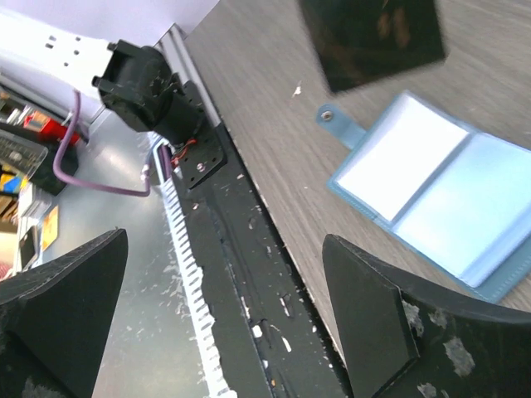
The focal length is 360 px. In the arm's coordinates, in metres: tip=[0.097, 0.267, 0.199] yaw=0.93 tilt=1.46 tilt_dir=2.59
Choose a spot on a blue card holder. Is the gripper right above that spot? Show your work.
Blue card holder: pixel (471, 198)
Where the gripper would land: (377, 320)
Error right in the picture ≈ 0.087 m
Error up in the picture ≈ 0.067 m
Picture right, in the arm's axes = (cos(yaw), sin(yaw)) = (cos(0.93), sin(0.93)) = (0.598, 0.802)
Picture up, in the arm's axes = (-sin(yaw), cos(yaw)) = (-0.802, 0.598)
Move = error right × picture right + error up × picture up = 0.087 × (0.598, 0.802) + 0.067 × (-0.802, 0.598) = (-0.002, 0.110) m
Goal = tip + move = (0.097, 0.267) + (-0.002, 0.110) = (0.095, 0.377) m
Distance to move = √((-0.002)² + 0.110²) = 0.110 m
Lined up (within 0.02 m)? 0.110 ≥ 0.02, so no
